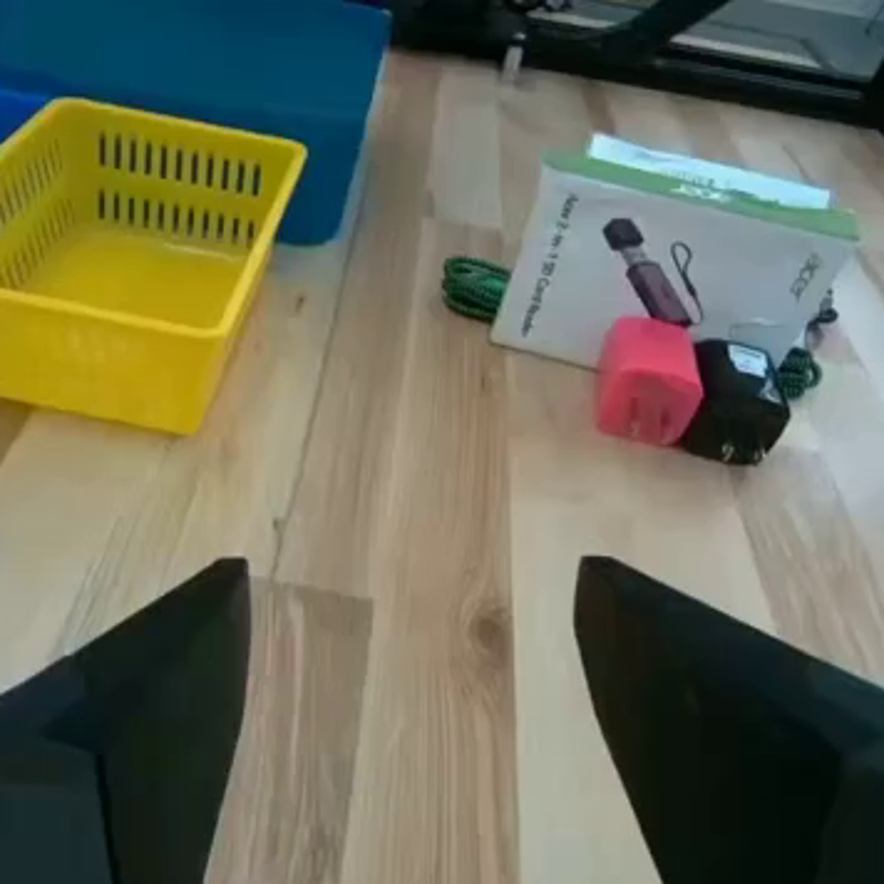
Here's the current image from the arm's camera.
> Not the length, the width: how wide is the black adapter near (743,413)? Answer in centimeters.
3.1 centimeters.
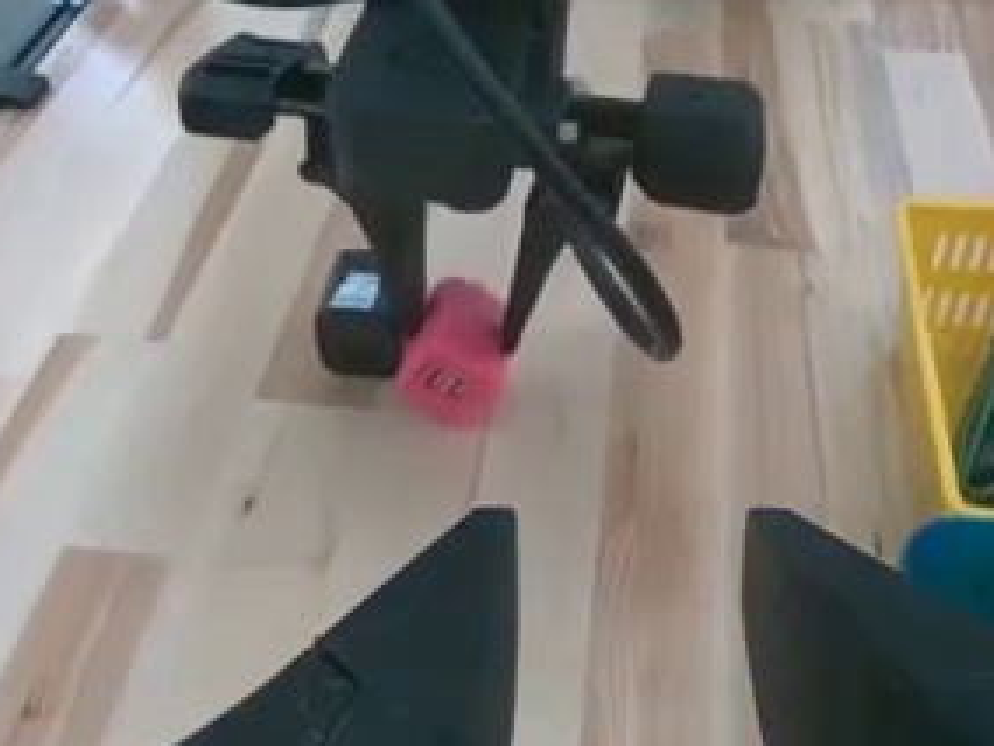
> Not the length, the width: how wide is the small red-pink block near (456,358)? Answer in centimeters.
3.4 centimeters.
